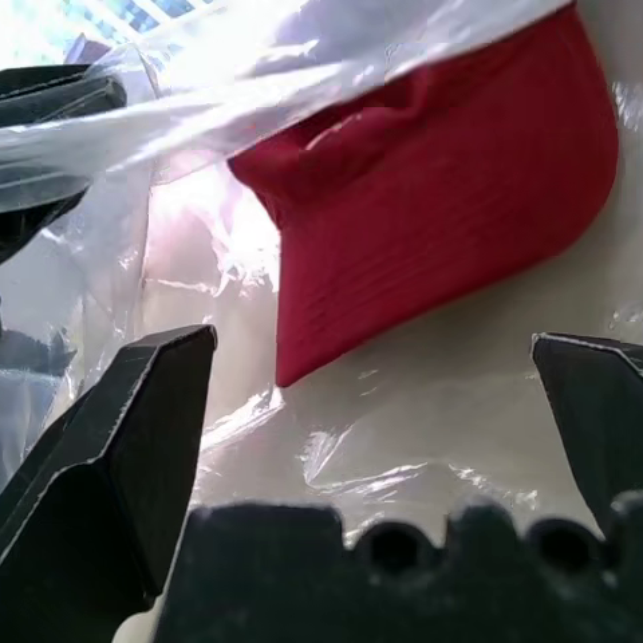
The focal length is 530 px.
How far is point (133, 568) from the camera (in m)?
0.065
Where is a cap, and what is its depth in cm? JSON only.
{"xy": [449, 188], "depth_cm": 15.1}
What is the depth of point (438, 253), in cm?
15.0
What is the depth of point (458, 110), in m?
0.153
